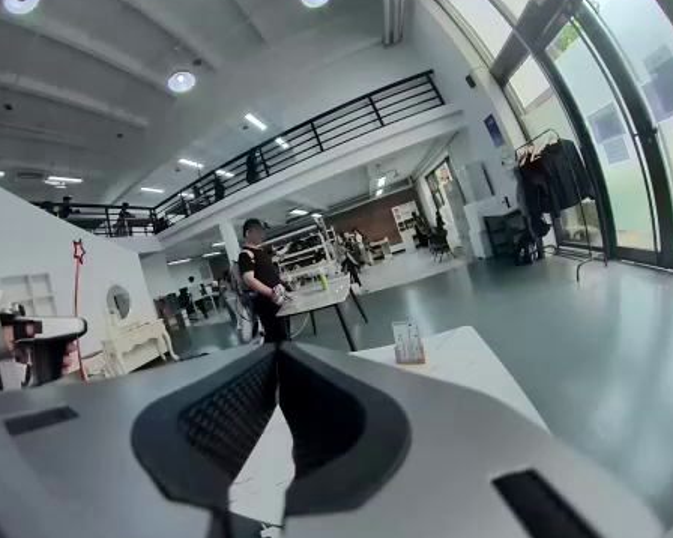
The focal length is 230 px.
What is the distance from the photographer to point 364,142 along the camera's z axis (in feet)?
12.021

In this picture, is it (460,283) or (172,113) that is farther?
(172,113)

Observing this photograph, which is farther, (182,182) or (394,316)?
(182,182)

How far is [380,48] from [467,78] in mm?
2172

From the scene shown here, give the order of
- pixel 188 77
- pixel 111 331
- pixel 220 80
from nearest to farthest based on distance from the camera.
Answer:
pixel 111 331 → pixel 188 77 → pixel 220 80

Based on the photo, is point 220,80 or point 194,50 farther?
point 220,80

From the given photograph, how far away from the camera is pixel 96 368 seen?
188.2cm

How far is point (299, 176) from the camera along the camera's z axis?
4.002 m

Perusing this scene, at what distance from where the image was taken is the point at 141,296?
10.182 feet

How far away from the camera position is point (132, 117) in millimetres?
3706

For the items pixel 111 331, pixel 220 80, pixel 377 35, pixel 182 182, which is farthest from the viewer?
pixel 182 182

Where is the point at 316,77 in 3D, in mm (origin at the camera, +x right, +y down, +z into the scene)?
(-242, -4036, 3839)

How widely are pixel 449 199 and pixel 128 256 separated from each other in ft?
21.031

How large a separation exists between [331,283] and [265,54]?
524.6cm

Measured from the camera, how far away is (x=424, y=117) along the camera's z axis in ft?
11.237

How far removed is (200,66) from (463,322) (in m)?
6.978

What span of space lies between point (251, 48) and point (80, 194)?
8.056m

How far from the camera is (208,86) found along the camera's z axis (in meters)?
3.868

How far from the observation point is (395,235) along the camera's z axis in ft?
20.607

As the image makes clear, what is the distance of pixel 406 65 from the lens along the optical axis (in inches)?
136.77

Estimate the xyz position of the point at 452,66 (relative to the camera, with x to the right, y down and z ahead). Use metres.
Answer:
(2.050, -3.052, 2.716)

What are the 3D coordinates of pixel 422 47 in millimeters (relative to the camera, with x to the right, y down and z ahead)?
(1846, -3909, 3036)

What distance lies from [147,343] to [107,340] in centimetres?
85.7
